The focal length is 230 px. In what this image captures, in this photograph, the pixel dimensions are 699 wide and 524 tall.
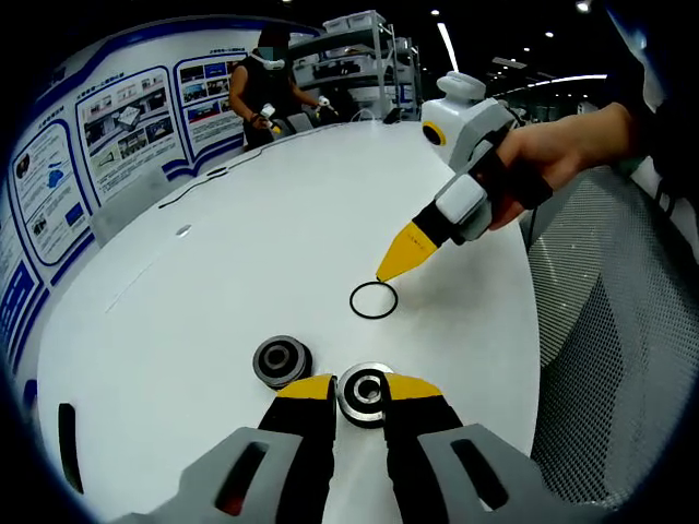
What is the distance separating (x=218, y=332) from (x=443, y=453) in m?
0.220

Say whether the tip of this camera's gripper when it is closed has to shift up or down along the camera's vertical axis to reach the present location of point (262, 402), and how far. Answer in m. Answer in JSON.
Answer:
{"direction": "down", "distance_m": 0.043}

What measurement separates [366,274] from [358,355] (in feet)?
0.300

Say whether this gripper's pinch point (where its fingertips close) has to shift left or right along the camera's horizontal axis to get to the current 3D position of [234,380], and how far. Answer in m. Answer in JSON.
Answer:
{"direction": "left", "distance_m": 0.103}

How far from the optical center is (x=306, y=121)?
55.82 inches

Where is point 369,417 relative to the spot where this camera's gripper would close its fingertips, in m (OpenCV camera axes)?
(0.006, 0.030, 0.002)

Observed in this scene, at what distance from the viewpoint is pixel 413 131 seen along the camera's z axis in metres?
0.931

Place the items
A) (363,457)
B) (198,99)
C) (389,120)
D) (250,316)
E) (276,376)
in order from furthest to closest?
(198,99)
(389,120)
(250,316)
(276,376)
(363,457)

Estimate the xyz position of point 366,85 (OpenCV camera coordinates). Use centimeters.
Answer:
(16.3, -250.8, 245.2)

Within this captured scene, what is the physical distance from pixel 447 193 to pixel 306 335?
0.156 m

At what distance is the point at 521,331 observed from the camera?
0.161 metres

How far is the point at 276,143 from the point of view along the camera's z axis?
1074 mm

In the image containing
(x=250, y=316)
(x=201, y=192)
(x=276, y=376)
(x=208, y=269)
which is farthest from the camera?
(x=201, y=192)

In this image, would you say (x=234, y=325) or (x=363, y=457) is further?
(x=234, y=325)

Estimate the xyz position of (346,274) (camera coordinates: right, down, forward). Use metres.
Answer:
(-0.008, 0.007, 0.241)

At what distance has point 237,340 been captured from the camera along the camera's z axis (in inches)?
7.42

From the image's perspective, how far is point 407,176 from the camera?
44.5 cm

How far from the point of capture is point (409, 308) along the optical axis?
199 mm

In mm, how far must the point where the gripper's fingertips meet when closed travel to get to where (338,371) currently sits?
52

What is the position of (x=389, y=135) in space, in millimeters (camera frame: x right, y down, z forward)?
(147, -558, 855)

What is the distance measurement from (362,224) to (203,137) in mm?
2362

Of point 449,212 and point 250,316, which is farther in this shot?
point 250,316

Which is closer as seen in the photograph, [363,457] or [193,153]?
[363,457]

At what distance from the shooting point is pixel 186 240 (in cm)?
35.6

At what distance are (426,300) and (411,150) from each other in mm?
591

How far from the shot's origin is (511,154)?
0.420 ft

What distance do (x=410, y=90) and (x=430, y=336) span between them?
4242mm
